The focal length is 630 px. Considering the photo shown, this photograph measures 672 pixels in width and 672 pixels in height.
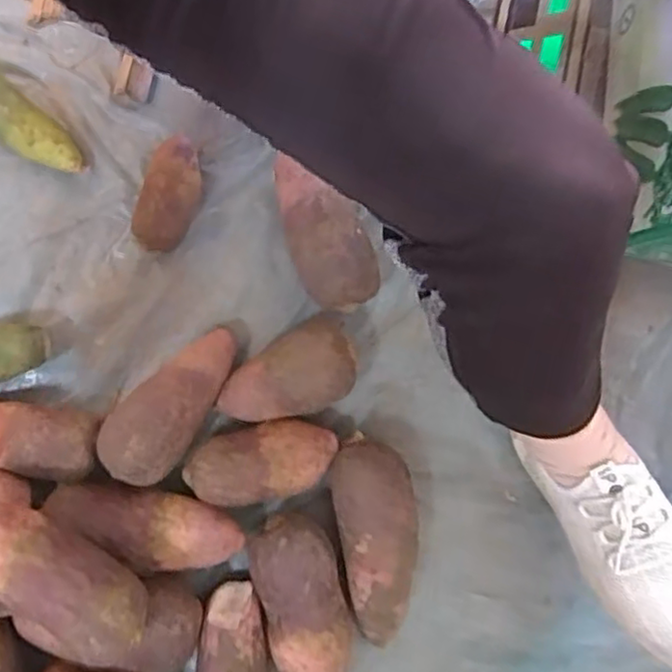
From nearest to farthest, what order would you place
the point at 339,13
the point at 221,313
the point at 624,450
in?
1. the point at 339,13
2. the point at 624,450
3. the point at 221,313

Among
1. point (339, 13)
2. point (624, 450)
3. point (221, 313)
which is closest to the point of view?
point (339, 13)

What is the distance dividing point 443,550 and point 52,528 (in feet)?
1.235

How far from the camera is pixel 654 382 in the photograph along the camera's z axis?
28.68 inches

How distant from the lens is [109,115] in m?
0.641

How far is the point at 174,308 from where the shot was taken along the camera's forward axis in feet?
2.156

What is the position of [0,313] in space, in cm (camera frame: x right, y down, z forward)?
(-35.9, -2.3, 62.9)

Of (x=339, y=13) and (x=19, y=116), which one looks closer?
(x=339, y=13)

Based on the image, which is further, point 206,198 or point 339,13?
point 206,198

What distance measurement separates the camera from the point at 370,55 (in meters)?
0.325

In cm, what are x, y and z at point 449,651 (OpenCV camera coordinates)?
(9.5, 28.4, 68.7)

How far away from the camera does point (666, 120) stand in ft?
1.674

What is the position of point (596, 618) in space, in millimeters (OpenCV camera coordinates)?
(232, 251, 703)

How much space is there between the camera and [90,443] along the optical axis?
23.60 inches

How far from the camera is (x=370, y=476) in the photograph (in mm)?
611

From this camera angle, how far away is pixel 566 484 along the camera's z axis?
606 millimetres

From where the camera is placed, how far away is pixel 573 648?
0.700m

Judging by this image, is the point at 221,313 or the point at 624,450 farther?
the point at 221,313

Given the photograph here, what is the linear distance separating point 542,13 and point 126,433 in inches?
24.18

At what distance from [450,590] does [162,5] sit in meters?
0.597

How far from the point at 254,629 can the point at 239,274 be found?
0.324 m

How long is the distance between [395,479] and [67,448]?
303mm

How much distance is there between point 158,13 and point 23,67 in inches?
16.00
